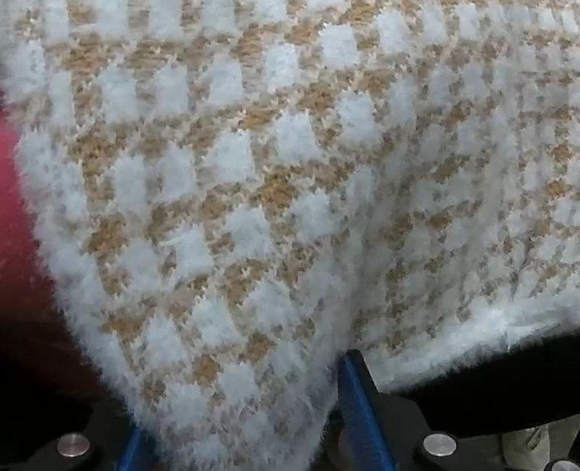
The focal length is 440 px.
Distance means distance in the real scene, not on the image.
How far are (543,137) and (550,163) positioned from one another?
15mm

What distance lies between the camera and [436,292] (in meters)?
0.226

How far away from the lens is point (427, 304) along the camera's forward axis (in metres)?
0.228

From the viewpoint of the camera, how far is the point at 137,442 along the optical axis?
75 millimetres

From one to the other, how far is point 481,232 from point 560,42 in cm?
12.2

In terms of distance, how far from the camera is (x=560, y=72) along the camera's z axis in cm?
20.5

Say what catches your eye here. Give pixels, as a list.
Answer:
- checked coat [291,99]

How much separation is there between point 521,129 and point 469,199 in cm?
5.7

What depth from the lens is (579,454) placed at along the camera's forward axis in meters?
0.434

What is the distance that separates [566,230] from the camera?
0.234m

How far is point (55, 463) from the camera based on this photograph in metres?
0.065

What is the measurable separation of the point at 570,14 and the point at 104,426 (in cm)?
29.7

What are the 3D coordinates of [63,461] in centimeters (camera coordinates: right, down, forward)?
(-4.1, 4.1, 6.6)

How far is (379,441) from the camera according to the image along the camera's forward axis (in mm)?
77

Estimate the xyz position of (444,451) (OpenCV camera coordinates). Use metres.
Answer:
(0.030, 0.040, 0.072)
